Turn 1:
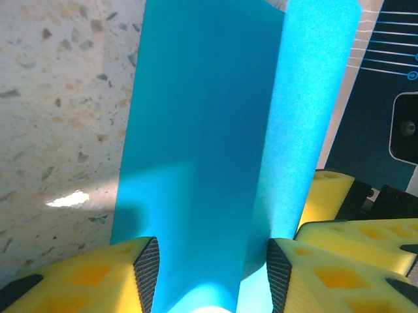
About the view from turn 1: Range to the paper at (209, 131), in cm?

8.7

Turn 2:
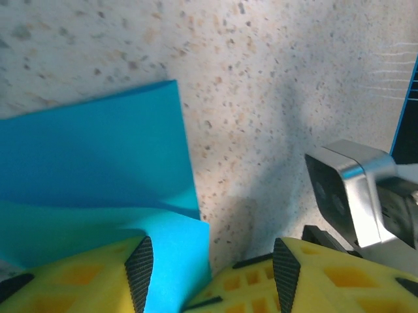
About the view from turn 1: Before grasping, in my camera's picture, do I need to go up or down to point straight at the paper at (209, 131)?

up

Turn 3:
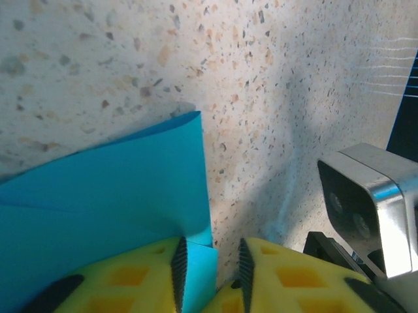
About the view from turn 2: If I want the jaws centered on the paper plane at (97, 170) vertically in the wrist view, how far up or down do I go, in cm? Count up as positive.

3.3

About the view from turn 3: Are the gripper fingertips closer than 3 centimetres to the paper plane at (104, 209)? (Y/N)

N.

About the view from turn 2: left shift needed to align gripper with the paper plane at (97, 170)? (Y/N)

Y.

